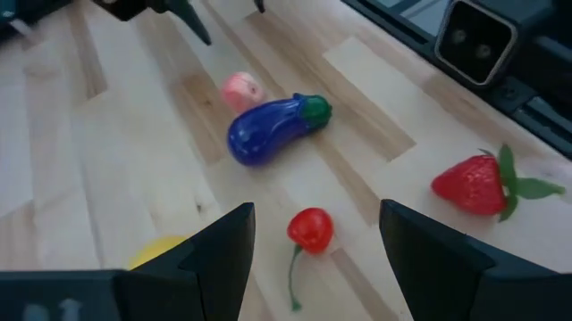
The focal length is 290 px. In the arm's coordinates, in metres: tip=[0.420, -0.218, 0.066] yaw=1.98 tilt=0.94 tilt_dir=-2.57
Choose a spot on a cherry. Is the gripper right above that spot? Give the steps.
Cherry: pixel (311, 228)
Where the gripper would land: (334, 261)
Gap right in the image ≈ -0.010 m
Gap up in the image ≈ 0.013 m
Image right, in the arm's axes = (cos(yaw), sin(yaw)) = (cos(1.98), sin(1.98)) = (-0.398, 0.917)
Image up, in the arm's axes = (-sin(yaw), cos(yaw)) = (-0.917, -0.398)
Move = gap right × image right + gap up × image up = -0.010 × (-0.398, 0.917) + 0.013 × (-0.917, -0.398) = (-0.008, -0.014) m
Goal = tip + move = (0.420, -0.218) + (-0.008, -0.014) = (0.412, -0.232) m
Length of the move = √((-0.008)² + (-0.014)²) = 0.016 m
Lined up (within 0.02 m)? 0.016 < 0.02, so yes
